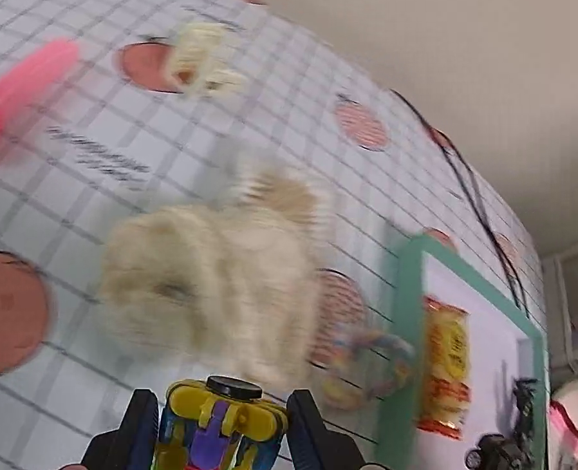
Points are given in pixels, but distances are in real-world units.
1. Let me check the distance from the point at column 211, row 396 to the point at column 476, row 170. No need to be exact.
530 millimetres
2. Check whether the distance from the camera to the point at column 44, row 199 exceeds 230 millimetres. Answer yes or no.
no
3. depth of the point at column 224, row 275
No need to be exact.
163 millimetres
4. Assess if the point at column 215, row 141 is at a larger distance from the camera than the point at column 476, row 170. Answer yes or no.
no
5. need distance the point at column 421, row 73 to the point at column 515, row 428
No need to be exact.
435 millimetres
6. checking depth order, the point at column 515, row 428 or the point at column 211, row 396 nearer the camera?
the point at column 211, row 396
7. What's the range from the camera to the point at column 421, row 73? No need to be exact.
485 millimetres
8. Give an estimate of the distance between the point at column 224, row 275 and the point at column 44, row 199. No need to be exact.
108 millimetres
